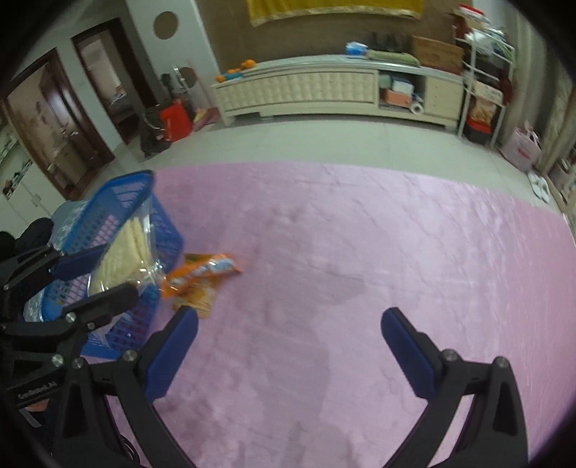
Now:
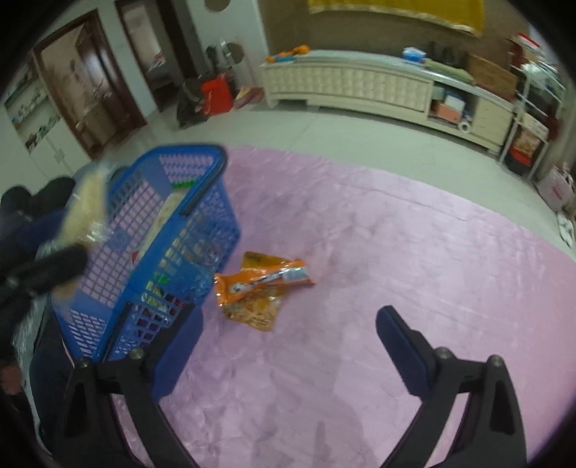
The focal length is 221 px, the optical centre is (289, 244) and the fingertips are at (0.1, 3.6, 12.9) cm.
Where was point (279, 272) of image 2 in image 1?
[206, 265]
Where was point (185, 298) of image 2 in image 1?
[145, 300]
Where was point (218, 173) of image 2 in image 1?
[144, 194]
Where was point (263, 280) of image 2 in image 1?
[194, 274]
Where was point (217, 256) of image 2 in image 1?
[163, 262]
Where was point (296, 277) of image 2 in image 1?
[223, 267]
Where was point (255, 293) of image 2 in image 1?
[192, 286]
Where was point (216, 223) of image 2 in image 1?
[159, 236]
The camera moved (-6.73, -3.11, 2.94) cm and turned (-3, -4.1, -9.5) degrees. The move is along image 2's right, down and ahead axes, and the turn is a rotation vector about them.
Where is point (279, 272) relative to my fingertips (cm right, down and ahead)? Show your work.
In image 1: (206, 265)
Lens distortion: small
With the camera's turn undone = (206, 265) rotated by (3, 4.1, 9.5) degrees = (222, 241)
Parallax in x = 222 - 279 = -57 px
Pixels from centre = 222 - 289 = -67 px
Depth = (focal length × move right - pixels from centre × move ahead) / parallax = (221 × (-6.73) - (-67) × 2.94) / (-57) = (-1487.33 - (-196.98)) / (-57) = -1290.35 / (-57) = 22.6 cm
Right of the camera = (x - centre x) × depth / focal length = (279 - 289) × 22.6 / 221 = -1.0 cm
Down from the camera = (y - centre y) × depth / focal length = (272 - 244) × 22.6 / 221 = 2.9 cm
From the fingertips = (right, down, depth) - fingertips = (-1.0, 2.9, 22.6) - (0.1, 3.6, 12.9) = (-1.1, -0.7, 9.7) cm
Would closing now pinch that exact spot? no
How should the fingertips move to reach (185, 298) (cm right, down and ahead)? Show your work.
In image 1: (145, 300)
Lens distortion: significant, but it mostly cancels in the depth
With the camera's turn undone = (145, 300) rotated by (3, 4.1, 9.5) degrees = (162, 264)
Parallax in y = 264 - 298 = -34 px
Pixels from centre = 264 - 244 = 20 px
Depth = (focal length × move down - pixels from centre × move ahead) / parallax = (221 × (-3.11) - 20 × 2.94) / (-34) = (-687.31 - 58.8) / (-34) = -746.11 / (-34) = 21.9 cm
Right of the camera ≈ -11.4 cm
Down from the camera ≈ 6.0 cm
From the fingertips = (right, down, depth) - fingertips = (-11.4, 6.0, 21.9) - (0.1, 3.6, 12.9) = (-11.5, 2.4, 9.0) cm
Would closing now pinch that exact spot? no
